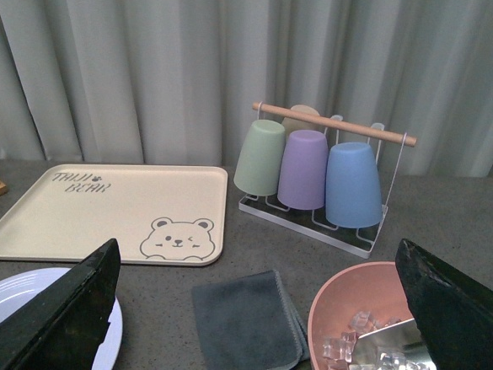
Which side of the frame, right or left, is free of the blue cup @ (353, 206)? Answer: left
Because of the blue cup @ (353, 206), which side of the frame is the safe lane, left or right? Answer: left
